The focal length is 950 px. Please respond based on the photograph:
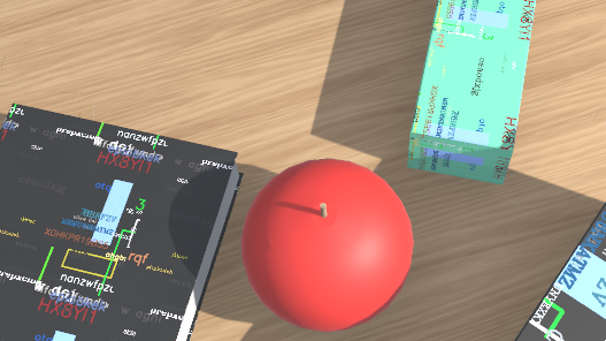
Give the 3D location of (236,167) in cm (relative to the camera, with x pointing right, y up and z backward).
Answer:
(-3.3, 0.1, -47.8)

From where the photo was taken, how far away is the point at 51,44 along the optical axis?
53.0 cm

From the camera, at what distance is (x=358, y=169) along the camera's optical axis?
421 millimetres

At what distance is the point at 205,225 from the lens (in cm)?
45.2

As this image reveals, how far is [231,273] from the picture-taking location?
46.8 cm

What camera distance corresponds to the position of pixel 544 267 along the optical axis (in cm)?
46.0

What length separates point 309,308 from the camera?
405 millimetres

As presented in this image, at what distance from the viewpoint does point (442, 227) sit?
47.2 cm

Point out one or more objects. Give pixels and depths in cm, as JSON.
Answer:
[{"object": "box", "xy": [484, 16], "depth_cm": 47.3}]

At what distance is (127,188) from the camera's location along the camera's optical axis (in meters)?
0.46

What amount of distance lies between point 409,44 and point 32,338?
0.24m

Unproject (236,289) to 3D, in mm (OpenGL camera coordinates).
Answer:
(-32, -58, -465)
